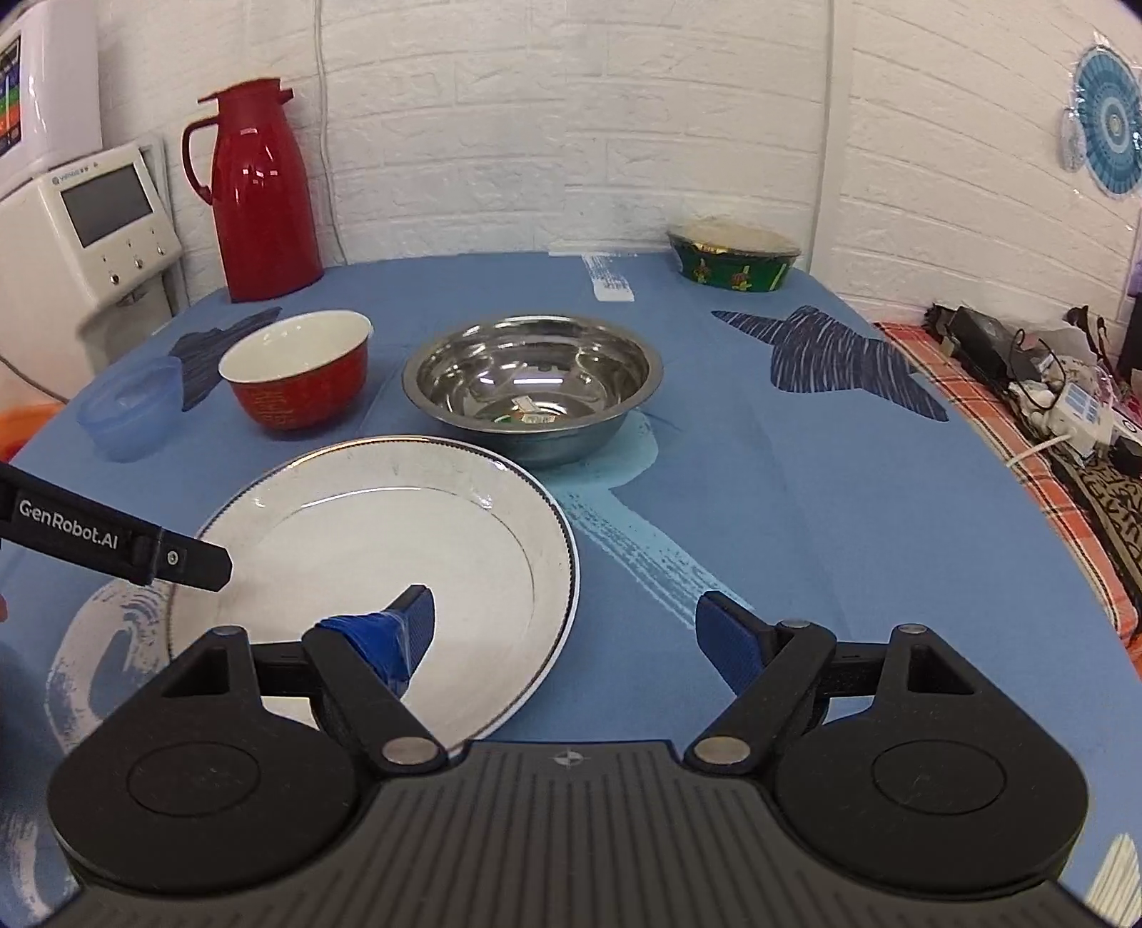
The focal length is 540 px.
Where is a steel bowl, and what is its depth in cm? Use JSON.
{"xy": [541, 391], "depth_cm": 32.9}
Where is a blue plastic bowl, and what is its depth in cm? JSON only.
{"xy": [128, 414], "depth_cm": 27.7}
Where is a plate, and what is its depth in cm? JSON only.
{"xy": [355, 523], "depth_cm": 24.2}
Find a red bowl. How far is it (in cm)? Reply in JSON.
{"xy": [287, 381], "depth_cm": 27.5}
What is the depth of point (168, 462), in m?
0.298
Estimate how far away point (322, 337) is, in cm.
35.0
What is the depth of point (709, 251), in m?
0.524
